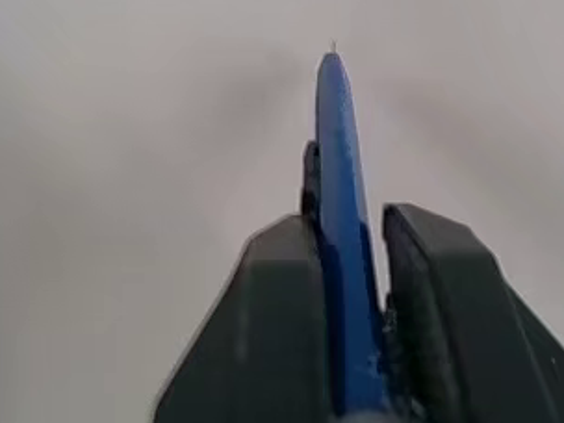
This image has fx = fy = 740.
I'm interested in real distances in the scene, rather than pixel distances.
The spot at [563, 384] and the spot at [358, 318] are 2.0 cm apart.
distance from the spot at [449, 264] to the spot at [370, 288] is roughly 0.9 cm
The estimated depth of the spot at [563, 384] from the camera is 6.4 cm.
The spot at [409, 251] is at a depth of 7.8 cm.
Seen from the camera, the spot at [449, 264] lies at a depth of 7.3 cm.
